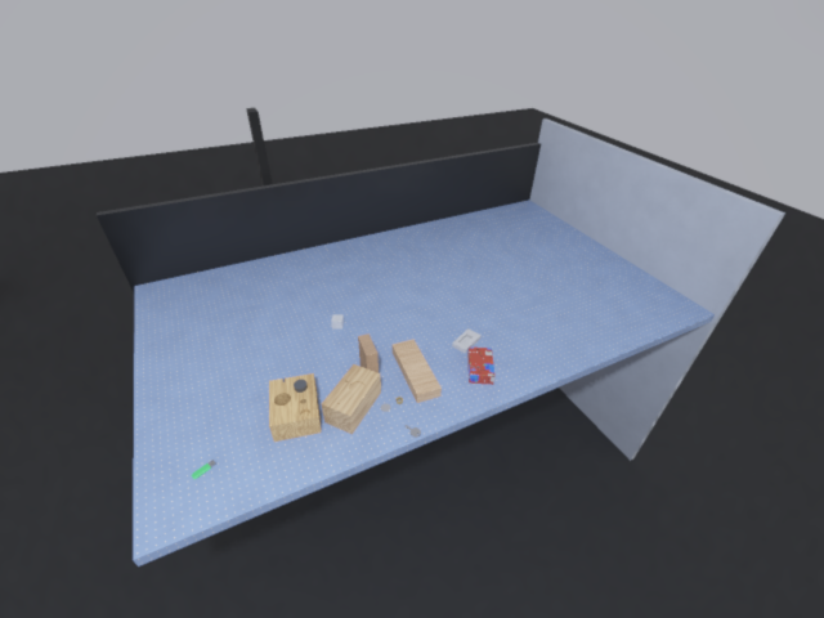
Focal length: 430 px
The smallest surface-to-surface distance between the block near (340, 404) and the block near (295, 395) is 9 mm.
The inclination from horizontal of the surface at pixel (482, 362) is 0 degrees.
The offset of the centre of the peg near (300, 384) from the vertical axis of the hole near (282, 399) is 47 mm.
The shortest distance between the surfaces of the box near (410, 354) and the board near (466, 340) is 100 mm.
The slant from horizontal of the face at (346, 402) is 0 degrees.
